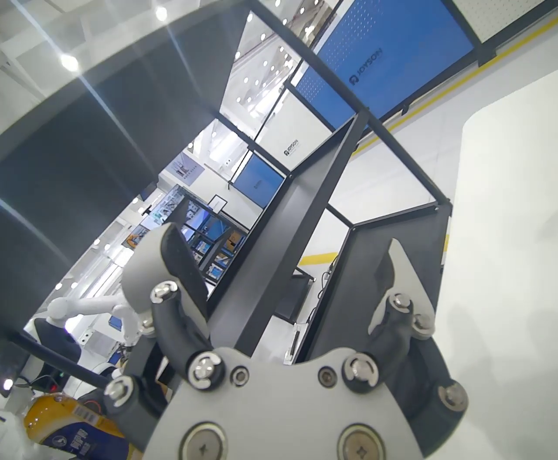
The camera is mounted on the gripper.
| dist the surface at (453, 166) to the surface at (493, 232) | 129.5 centimeters |
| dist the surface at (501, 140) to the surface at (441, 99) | 207.4 centimeters |
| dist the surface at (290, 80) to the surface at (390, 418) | 276.9 centimeters |
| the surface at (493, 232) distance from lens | 20.0 centimeters |
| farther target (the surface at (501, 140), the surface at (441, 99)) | the surface at (441, 99) |
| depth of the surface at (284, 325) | 154.0 centimeters |
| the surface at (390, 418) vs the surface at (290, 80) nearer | the surface at (390, 418) |
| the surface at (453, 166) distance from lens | 117.1 centimeters |
